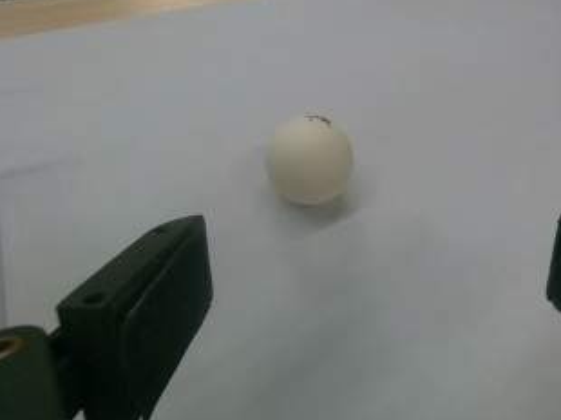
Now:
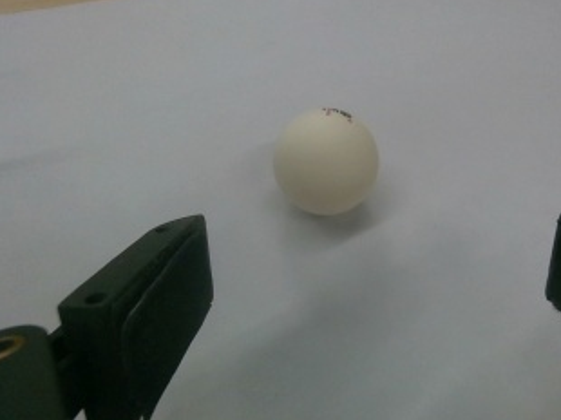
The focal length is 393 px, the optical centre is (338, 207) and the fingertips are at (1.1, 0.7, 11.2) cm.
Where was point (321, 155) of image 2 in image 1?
[305, 155]
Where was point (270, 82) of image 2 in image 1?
[260, 93]
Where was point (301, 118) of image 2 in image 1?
[288, 124]
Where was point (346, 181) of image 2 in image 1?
[327, 178]
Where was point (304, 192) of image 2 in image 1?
[292, 191]
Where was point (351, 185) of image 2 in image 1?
[330, 183]
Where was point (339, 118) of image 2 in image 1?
[319, 123]
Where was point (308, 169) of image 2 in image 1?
[295, 168]
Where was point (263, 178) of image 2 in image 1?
[257, 178]
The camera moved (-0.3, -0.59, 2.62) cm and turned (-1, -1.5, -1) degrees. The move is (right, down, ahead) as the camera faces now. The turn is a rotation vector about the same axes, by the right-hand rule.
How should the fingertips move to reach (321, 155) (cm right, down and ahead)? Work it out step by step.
Same point in image 1: (305, 155)
Lens distortion: small
With the camera's turn undone = (305, 155) rotated by (1, 1.5, 1) degrees = (316, 148)
Disparity in y = 148 - 155 = -7 px, too small to triangulate
Estimated depth ≈ 13.2 cm
Right of the camera = (x - centre x) · depth / focal length = (321 - 338) · 13.2 / 393 = -0.6 cm
Down from the camera = (y - centre y) · depth / focal length = (155 - 207) · 13.2 / 393 = -1.7 cm
From the fingertips = (right, down, depth) - fingertips = (-0.6, -1.7, 13.2) - (1.1, 0.7, 11.2) = (-1.7, -2.4, 2.0) cm
Would closing now pinch that exact spot? no
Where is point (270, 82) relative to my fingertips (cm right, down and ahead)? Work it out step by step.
Same point in image 1: (260, 93)
Lens distortion: small
With the camera's turn undone = (260, 93) rotated by (1, 1.5, 1) degrees = (272, 85)
Disparity in y = 85 - 82 = 3 px, too small to triangulate
Estimated depth ≈ 20.3 cm
Right of the camera = (x - centre x) · depth / focal length = (270 - 338) · 20.3 / 393 = -3.5 cm
Down from the camera = (y - centre y) · depth / focal length = (82 - 207) · 20.3 / 393 = -6.5 cm
From the fingertips = (right, down, depth) - fingertips = (-3.5, -6.5, 20.3) - (1.1, 0.7, 11.2) = (-4.6, -7.2, 9.1) cm
Would closing now pinch that exact spot? no
